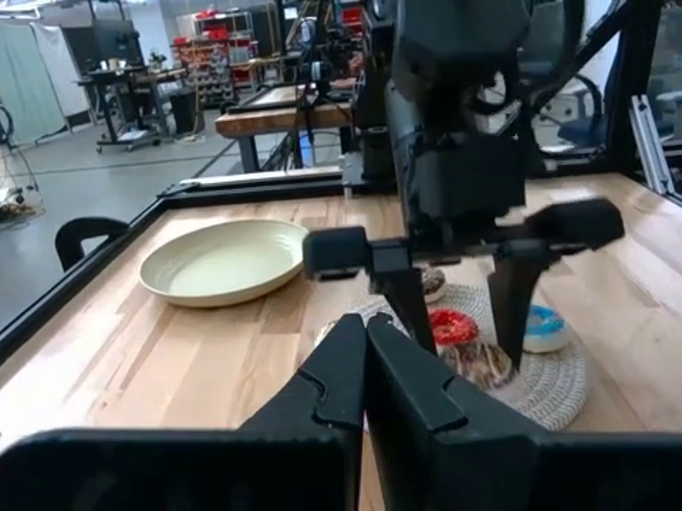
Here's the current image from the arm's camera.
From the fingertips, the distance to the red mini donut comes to 0.268 m.
